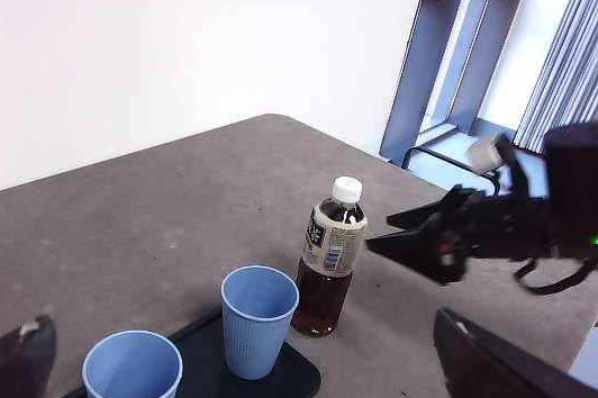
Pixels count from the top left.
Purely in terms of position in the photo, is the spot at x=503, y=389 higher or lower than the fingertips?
lower
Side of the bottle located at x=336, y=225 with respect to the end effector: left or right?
right
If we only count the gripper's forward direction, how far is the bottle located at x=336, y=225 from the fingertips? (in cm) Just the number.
40.4
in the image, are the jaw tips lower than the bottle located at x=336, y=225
yes
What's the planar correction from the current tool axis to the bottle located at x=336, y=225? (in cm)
right by 9.6, then down by 14.4
